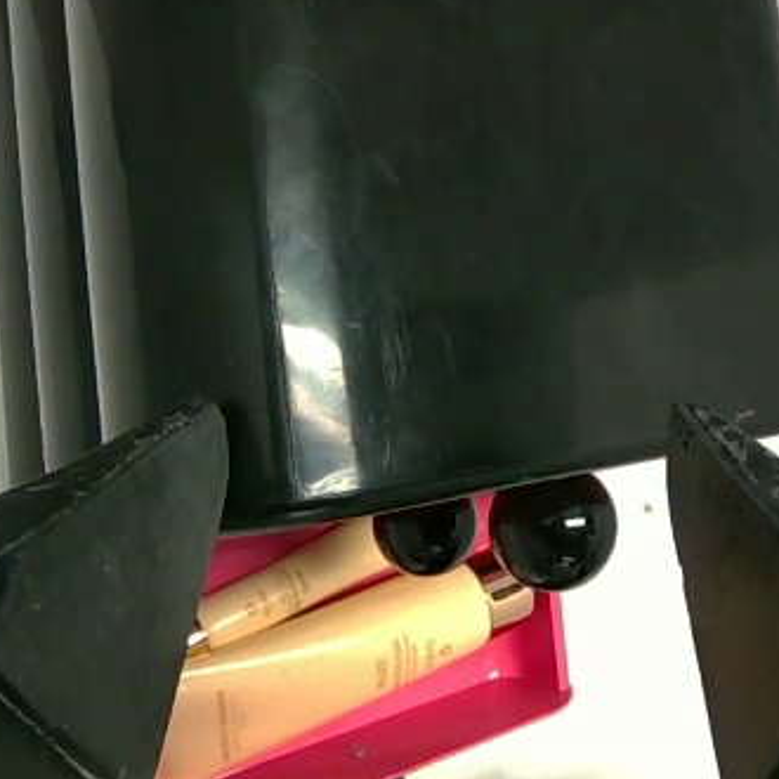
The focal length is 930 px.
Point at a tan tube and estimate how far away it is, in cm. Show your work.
Pixel: (275, 685)
Endpoints: (303, 616), (348, 709)
Span in pixels = √((348 - 303)² + (709 - 616)²) = 103 px
Real span ≈ 3.3 cm
Distance = focal length · real span / span in pixels = 930 · 3.3 / 103 = 29.8 cm
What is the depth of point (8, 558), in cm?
8.3
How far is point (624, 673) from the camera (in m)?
0.417
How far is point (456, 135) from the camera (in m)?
0.179
